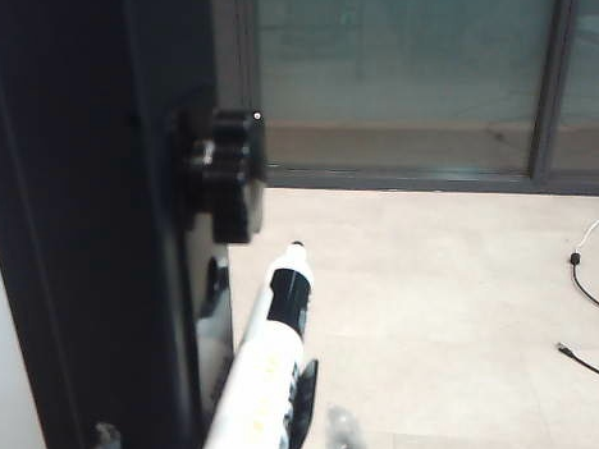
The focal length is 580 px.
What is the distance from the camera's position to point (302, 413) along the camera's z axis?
119 millimetres

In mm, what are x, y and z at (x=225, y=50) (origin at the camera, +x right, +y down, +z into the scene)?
(-256, -605, 2008)

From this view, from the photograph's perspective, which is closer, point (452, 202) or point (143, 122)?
point (143, 122)

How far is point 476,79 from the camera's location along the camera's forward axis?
208.3 cm

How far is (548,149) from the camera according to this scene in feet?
7.08

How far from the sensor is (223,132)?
94 mm

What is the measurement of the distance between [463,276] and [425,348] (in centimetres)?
36.8

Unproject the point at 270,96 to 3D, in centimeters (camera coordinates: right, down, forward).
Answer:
(-10.8, -48.0, 217.3)

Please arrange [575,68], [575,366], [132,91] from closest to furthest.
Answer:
1. [132,91]
2. [575,366]
3. [575,68]

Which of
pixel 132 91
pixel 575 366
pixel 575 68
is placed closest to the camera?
pixel 132 91

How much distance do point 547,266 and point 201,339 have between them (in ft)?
6.04

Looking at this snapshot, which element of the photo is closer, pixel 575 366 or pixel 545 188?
pixel 575 366

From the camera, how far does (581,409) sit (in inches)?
49.52

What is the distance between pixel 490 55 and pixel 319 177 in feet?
2.45

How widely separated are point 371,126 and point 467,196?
45.3cm

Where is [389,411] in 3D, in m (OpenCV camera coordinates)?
(0.192, 0.399, 1.259)

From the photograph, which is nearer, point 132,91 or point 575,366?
point 132,91

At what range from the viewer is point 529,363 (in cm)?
139.1

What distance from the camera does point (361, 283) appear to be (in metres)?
1.71

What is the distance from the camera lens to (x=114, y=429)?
0.10m

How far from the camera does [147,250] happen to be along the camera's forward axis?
3.39 inches

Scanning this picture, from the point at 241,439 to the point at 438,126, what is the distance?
2.17 m

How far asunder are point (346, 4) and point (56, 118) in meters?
2.07
